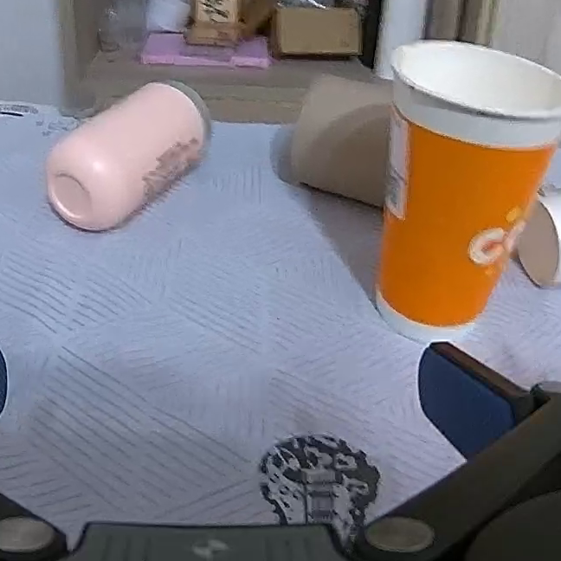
Query: Poking the pink cup so it moves away from the image's vertical centre line: right or left side?
Result: right
Query: Which way should the pink cup slide to get farther from the centre of the photo, left or right?
Result: left
